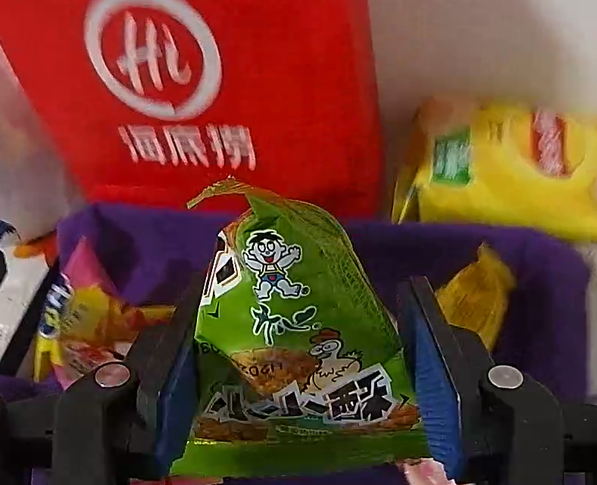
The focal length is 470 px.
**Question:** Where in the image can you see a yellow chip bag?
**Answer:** (x=520, y=168)

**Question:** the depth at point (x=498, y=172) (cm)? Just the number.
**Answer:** 28.0

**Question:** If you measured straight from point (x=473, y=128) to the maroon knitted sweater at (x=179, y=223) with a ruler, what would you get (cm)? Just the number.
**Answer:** no maroon knitted sweater visible

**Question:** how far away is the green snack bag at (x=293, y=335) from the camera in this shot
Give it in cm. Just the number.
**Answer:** 10.2

